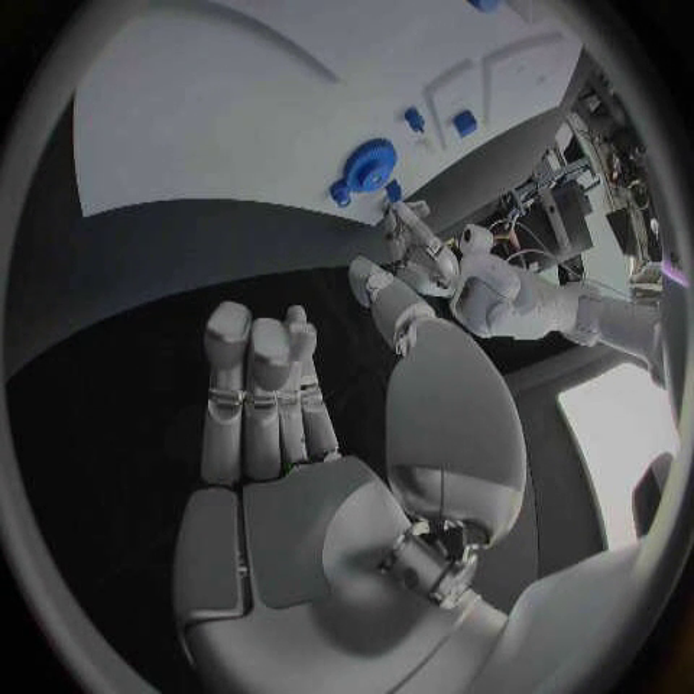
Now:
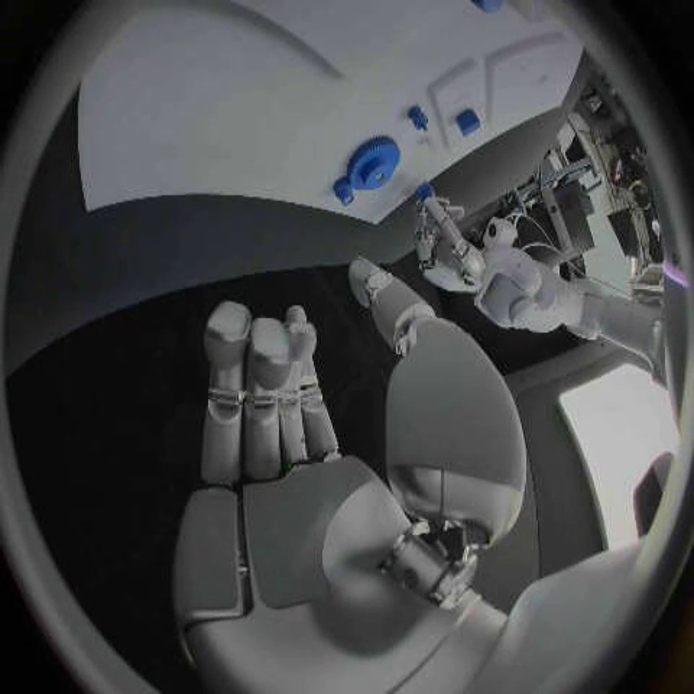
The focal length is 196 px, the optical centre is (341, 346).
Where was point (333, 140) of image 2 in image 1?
[329, 144]
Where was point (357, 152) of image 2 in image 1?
[354, 155]
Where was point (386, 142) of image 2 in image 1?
[383, 144]
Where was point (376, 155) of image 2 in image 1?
[373, 157]
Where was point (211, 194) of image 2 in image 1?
[209, 199]
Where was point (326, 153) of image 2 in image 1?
[322, 157]
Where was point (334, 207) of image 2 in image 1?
[331, 209]
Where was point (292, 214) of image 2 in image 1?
[290, 217]
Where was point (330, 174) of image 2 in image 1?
[326, 177]
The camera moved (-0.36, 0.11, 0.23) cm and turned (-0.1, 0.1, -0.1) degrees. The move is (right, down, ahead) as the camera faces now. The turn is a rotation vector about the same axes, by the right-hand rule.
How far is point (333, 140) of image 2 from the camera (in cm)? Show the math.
Same point in image 1: (329, 144)
Lens distortion: small
Without the rotation = (329, 144) rotated by (0.1, -0.1, 0.1) degrees = (329, 143)
Disparity in x = 329 − 333 = -4 px, too small to triangulate
Depth ≈ 13.3 cm
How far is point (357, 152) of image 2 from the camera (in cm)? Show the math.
Same point in image 1: (354, 155)
Lens distortion: small
Without the rotation = (354, 155) rotated by (0.1, -0.1, 0.1) degrees = (354, 154)
Disparity in x = 354 − 357 = -3 px, too small to triangulate
Depth ≈ 15.3 cm
